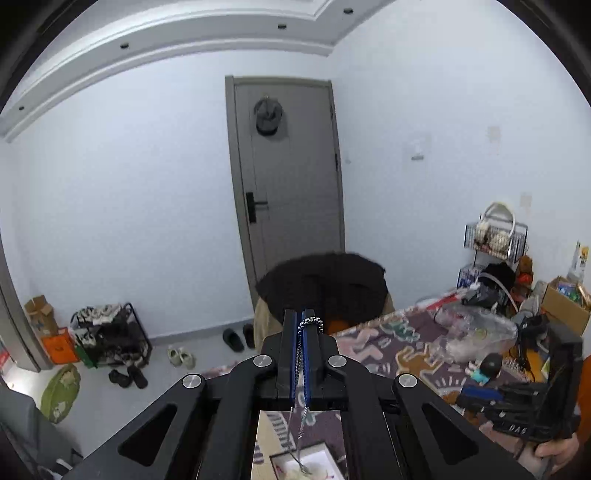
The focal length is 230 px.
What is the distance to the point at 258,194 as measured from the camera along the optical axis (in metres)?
1.621

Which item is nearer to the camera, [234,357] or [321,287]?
[321,287]

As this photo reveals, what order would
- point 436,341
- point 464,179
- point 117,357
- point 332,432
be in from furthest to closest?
point 117,357, point 464,179, point 436,341, point 332,432

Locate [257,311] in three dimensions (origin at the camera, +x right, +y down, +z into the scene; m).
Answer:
(-0.144, 0.196, 0.789)

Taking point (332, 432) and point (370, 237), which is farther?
point (370, 237)

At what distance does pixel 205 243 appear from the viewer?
5.226 feet

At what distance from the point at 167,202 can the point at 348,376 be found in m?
1.691

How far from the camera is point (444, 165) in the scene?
87.8 centimetres

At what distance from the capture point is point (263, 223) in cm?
170.1

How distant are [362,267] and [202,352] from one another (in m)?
1.446

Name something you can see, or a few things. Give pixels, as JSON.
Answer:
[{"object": "thin chain", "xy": [311, 319]}]

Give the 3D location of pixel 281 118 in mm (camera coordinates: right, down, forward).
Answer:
(-123, -1053, 1496)

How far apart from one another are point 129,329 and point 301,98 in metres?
2.269

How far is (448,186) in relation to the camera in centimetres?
89.0

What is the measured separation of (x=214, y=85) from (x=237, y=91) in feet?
0.609

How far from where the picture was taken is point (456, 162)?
2.641 feet

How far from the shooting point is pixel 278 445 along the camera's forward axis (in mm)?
337

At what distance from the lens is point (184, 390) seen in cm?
6.0
